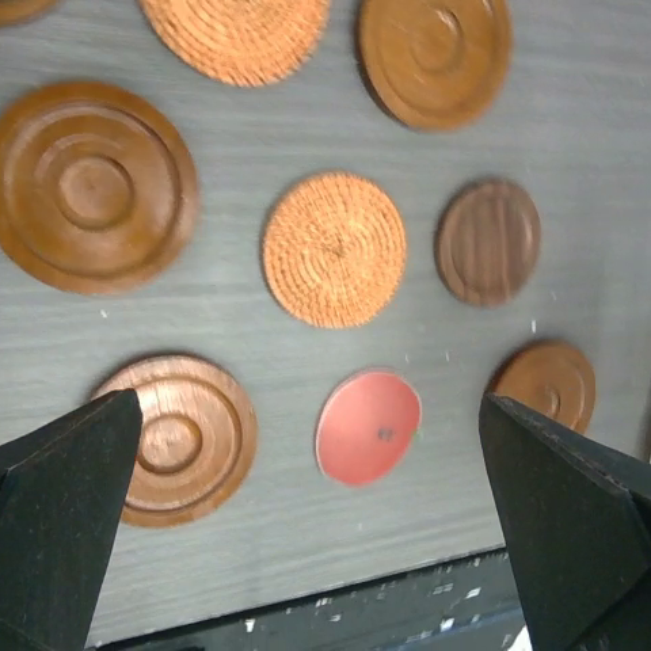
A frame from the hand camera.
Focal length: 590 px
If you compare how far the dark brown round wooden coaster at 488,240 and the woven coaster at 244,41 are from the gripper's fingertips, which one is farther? the dark brown round wooden coaster
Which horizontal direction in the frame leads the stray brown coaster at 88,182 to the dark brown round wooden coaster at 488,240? right
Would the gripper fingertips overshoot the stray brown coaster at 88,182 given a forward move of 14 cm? nope
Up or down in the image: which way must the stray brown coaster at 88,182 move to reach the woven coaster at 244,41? up
